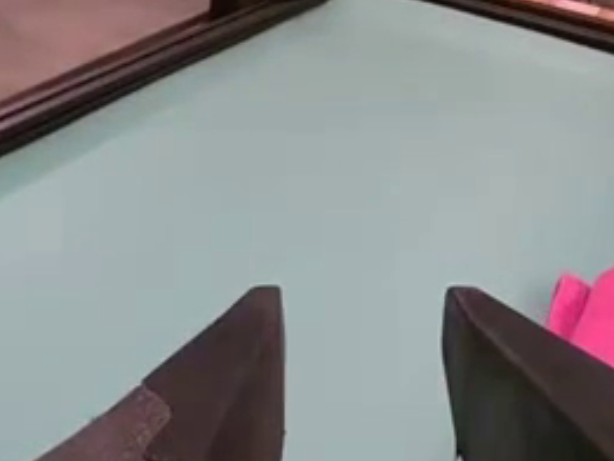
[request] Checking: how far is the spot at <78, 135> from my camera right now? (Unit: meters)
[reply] 0.484 m
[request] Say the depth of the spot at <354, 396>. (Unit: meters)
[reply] 0.334 m
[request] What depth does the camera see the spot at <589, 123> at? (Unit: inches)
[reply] 22.7 in
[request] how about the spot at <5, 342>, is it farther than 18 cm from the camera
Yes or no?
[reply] yes
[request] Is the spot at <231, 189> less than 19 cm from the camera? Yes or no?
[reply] no
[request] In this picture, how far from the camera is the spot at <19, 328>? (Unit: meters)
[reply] 0.343 m
